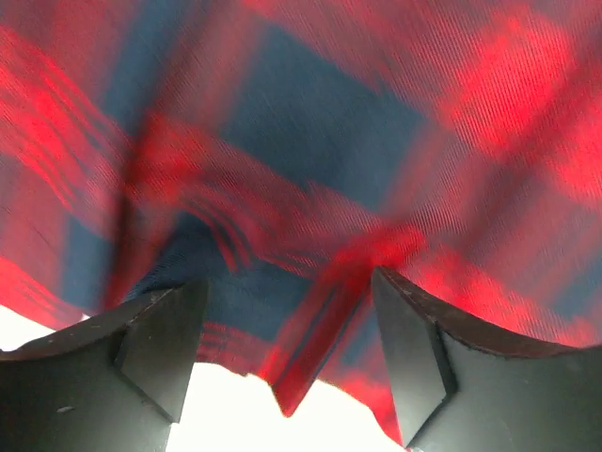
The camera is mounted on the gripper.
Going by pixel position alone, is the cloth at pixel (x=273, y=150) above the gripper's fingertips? Yes
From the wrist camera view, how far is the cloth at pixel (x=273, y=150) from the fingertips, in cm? Approximately 5.1 centimetres
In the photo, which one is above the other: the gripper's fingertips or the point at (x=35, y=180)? The point at (x=35, y=180)
